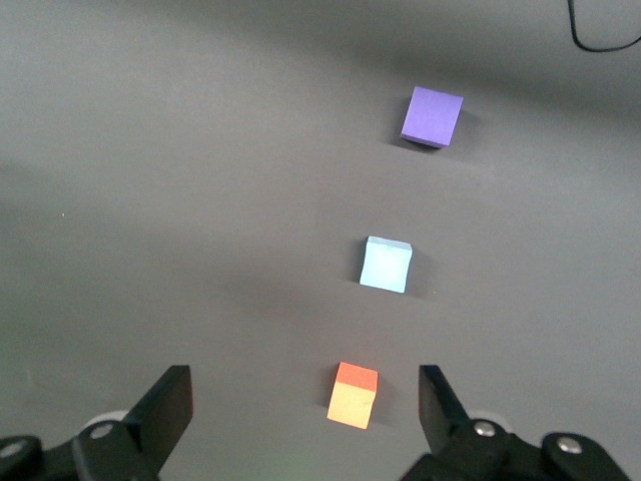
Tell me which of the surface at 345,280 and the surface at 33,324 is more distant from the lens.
the surface at 33,324
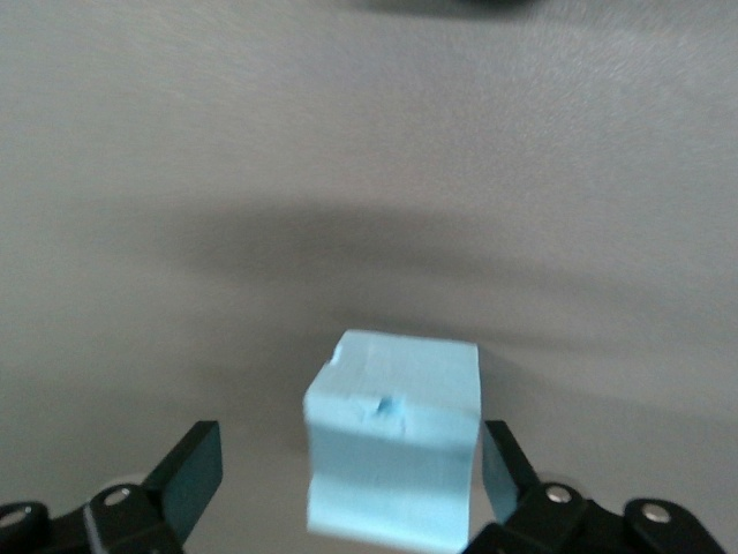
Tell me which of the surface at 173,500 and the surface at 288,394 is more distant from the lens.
the surface at 288,394
